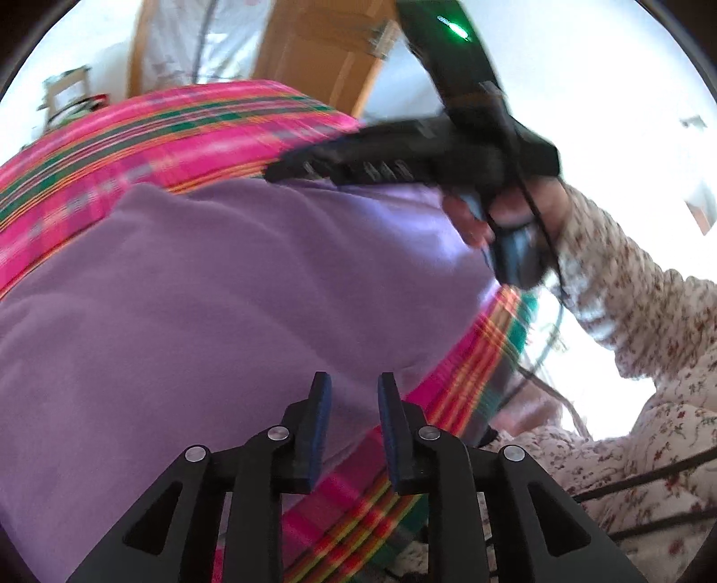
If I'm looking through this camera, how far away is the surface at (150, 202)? I'd say 15.0cm.
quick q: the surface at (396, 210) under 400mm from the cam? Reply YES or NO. YES
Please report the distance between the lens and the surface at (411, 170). The surface at (411, 170) sits about 11.2cm away.
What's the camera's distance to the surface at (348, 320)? Close to 17.5cm.
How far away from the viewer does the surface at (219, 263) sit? Depth: 15.4cm.
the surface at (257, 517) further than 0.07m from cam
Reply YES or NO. NO
